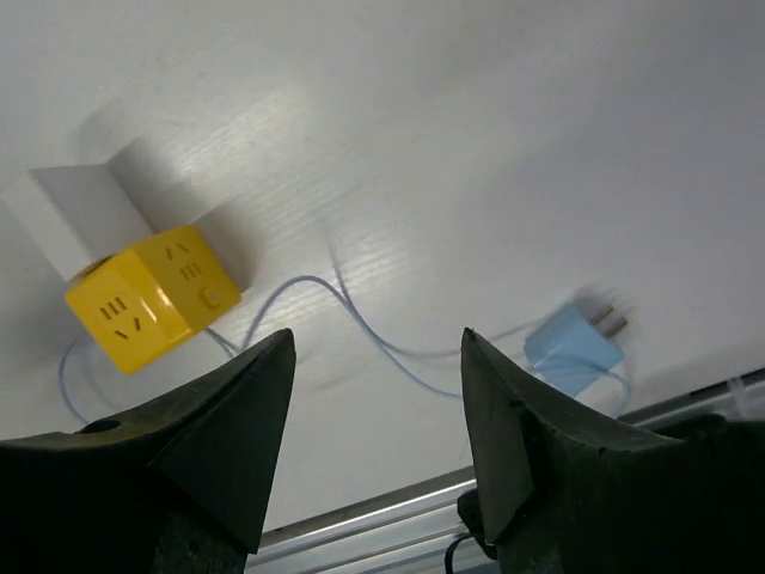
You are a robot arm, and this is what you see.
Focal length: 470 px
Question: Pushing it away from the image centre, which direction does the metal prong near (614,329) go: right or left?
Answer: Right

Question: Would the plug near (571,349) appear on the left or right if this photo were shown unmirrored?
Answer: Right

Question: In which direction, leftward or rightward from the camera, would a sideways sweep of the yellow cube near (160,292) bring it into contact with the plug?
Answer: Rightward

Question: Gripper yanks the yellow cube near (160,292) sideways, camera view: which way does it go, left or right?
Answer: Right

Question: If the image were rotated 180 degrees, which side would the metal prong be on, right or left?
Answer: Left

